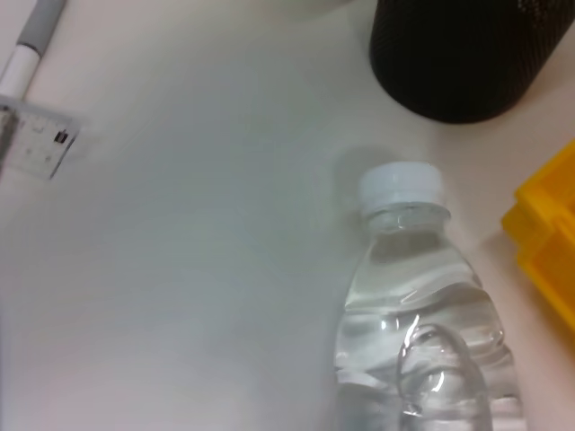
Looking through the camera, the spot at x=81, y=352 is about 22 centimeters away.
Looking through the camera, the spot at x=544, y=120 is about 25 centimeters away.
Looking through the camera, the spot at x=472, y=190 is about 24 centimeters away.
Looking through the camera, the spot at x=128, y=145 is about 25 centimeters away.
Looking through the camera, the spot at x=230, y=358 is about 21 centimeters away.
